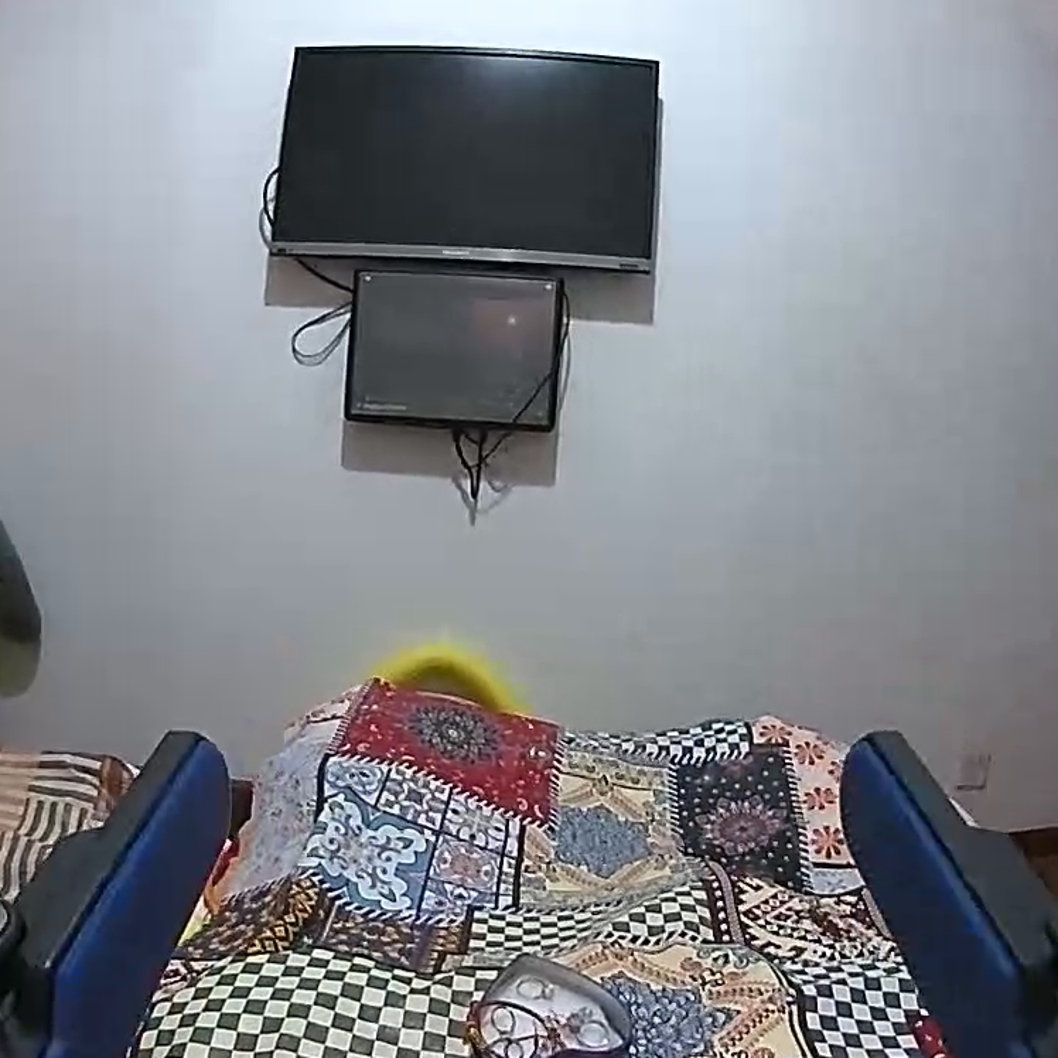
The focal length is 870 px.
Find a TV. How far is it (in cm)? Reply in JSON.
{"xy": [463, 159], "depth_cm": 156.9}
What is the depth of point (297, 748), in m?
0.904
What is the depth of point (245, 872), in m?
0.770
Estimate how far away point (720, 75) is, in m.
1.636
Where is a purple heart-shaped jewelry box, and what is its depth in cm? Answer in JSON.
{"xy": [549, 1041], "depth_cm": 47.1}
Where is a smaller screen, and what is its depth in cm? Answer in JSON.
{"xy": [454, 345], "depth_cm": 159.9}
